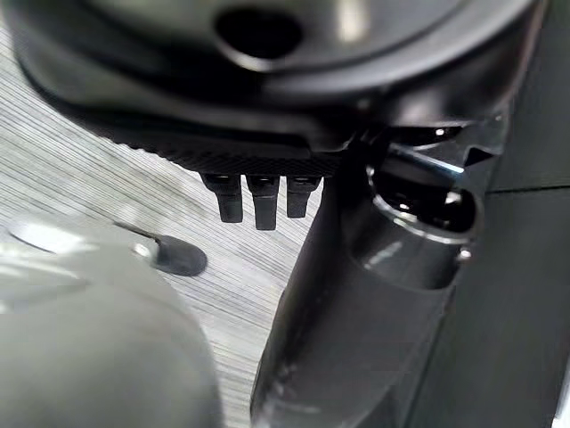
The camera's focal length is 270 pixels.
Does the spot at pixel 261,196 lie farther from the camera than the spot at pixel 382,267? Yes
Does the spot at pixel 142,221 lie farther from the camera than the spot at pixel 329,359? Yes
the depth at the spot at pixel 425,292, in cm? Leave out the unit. 6.9
